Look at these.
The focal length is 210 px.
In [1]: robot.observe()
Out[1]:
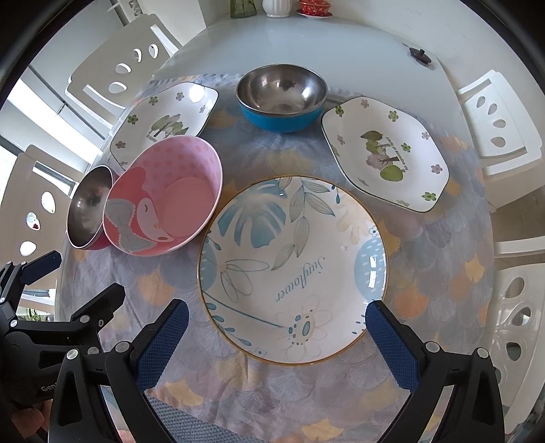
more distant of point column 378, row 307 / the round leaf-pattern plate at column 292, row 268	round leaf-pattern plate at column 292, row 268
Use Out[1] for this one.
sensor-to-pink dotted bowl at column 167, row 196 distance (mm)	245
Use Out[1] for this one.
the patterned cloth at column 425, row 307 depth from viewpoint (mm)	216
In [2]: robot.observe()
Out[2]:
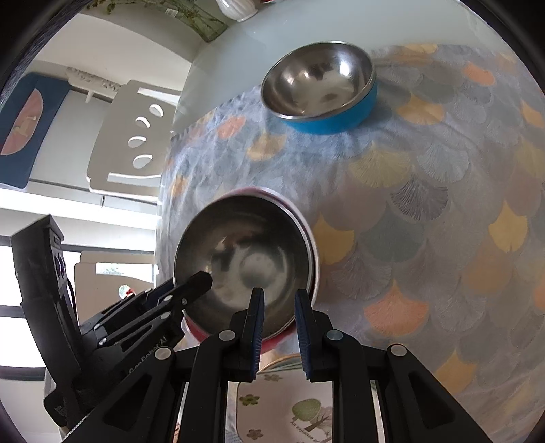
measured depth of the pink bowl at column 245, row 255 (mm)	171
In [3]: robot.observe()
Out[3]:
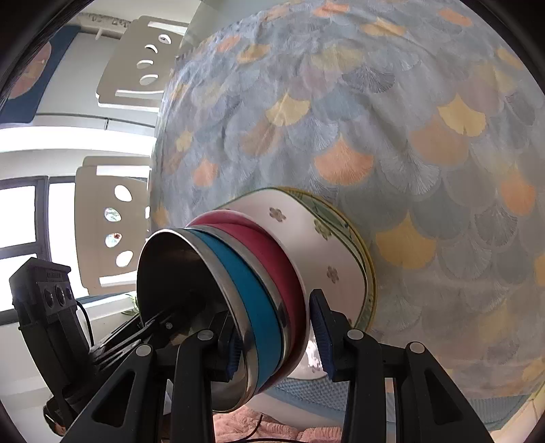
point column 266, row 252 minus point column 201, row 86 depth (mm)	-162
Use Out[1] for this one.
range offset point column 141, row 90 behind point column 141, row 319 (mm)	86
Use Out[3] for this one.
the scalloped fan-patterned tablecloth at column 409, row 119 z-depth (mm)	137
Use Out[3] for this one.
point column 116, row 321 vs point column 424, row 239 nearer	point column 424, row 239
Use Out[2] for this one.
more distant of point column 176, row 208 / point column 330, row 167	point column 176, row 208
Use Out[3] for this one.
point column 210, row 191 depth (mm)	271
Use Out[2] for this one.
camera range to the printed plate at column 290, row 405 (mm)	167
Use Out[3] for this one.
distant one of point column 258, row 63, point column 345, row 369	point column 258, row 63
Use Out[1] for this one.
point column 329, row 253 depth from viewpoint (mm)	232
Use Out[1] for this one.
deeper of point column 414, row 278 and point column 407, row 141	point column 407, row 141
